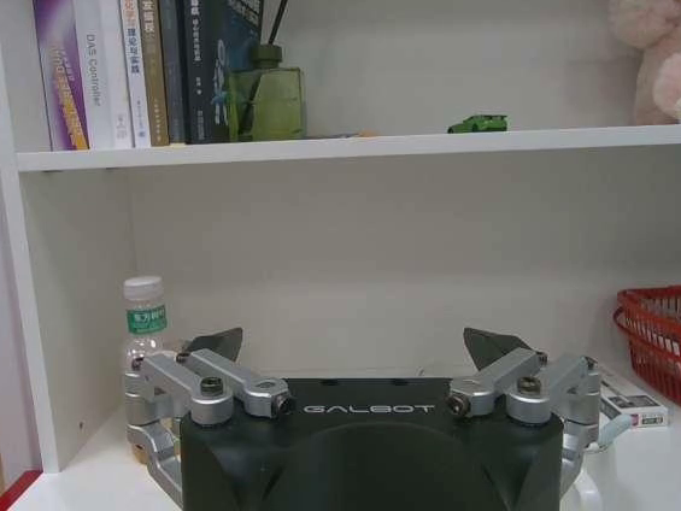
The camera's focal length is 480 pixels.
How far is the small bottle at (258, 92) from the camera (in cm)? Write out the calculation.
Actual size ≈ 8.8 cm
Edges: (229, 92), (303, 92)
Size in pixels = 303 - 229 = 74 px
Distance from the camera = focal length * actual size / size in pixels = 480 * 8.8 / 74 = 57.1 cm
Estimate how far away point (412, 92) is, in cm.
68.0
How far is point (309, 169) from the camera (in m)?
0.700
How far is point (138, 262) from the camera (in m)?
0.729
